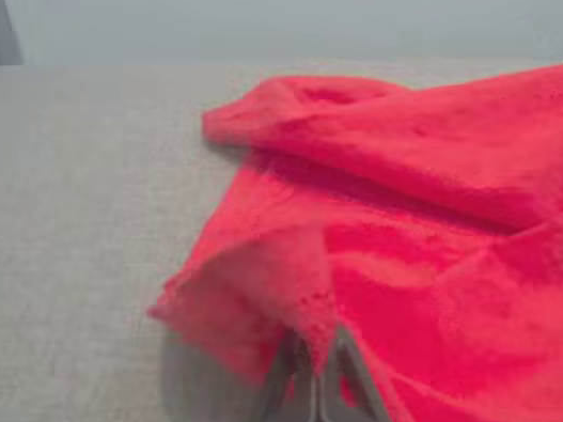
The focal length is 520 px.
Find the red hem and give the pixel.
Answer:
(285,290)

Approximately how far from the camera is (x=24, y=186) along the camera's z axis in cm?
24.1

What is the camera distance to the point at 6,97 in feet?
1.05

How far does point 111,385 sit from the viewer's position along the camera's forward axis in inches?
6.06

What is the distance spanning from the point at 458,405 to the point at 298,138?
0.416 ft

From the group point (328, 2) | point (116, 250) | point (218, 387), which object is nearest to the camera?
point (218, 387)

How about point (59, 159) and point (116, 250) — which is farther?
point (59, 159)

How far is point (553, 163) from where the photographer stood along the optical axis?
0.19 m

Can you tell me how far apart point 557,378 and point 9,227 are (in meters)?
0.21

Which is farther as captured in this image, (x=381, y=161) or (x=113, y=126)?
(x=113, y=126)

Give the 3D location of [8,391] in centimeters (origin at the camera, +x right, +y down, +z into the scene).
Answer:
(-8.1, 5.4, 15.5)

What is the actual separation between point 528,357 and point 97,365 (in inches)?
5.13

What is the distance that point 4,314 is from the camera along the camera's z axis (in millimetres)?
180

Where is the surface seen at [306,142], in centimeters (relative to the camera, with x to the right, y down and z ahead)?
(1.0, -2.6, 21.7)

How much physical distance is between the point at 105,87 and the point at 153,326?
0.648ft

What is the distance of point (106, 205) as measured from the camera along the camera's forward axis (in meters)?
0.23

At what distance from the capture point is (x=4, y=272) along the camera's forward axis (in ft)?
0.64

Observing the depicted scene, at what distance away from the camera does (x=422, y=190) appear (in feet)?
0.65
